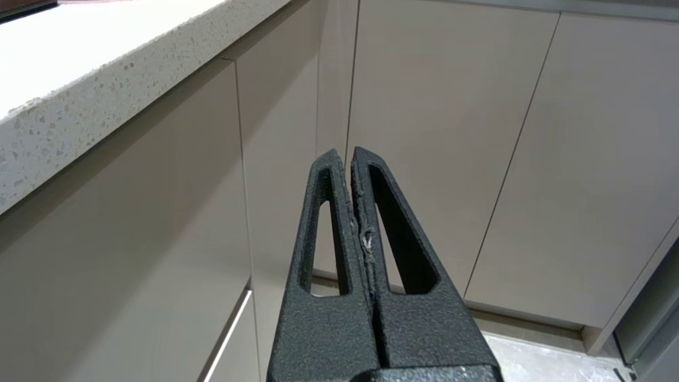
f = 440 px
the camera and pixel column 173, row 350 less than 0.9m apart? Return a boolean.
true
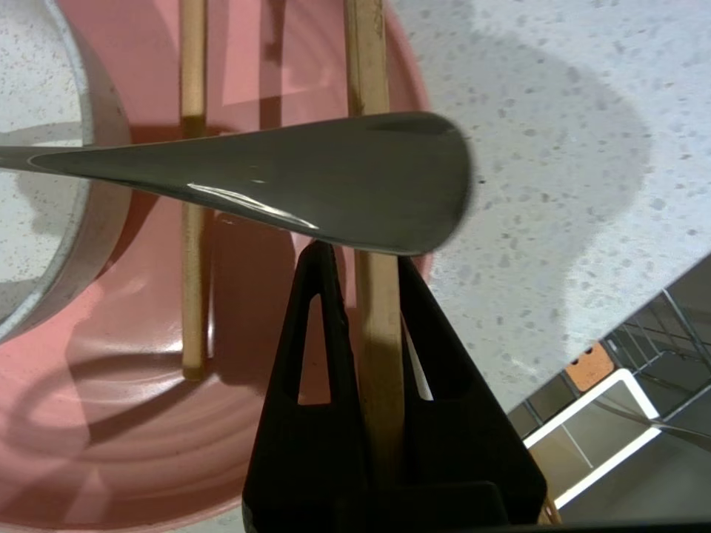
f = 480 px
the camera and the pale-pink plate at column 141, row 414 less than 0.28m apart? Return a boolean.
true
